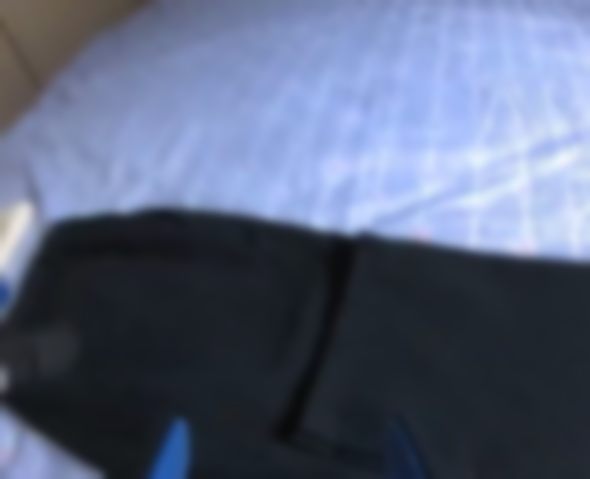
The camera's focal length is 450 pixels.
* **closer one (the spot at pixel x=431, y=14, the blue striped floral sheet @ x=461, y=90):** The blue striped floral sheet @ x=461, y=90
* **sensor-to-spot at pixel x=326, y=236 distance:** 0.45m
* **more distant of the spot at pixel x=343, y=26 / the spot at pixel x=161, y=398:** The spot at pixel x=343, y=26
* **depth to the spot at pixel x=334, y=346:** 0.37m
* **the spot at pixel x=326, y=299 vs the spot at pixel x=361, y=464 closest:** The spot at pixel x=361, y=464
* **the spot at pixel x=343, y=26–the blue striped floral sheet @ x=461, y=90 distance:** 0.31m
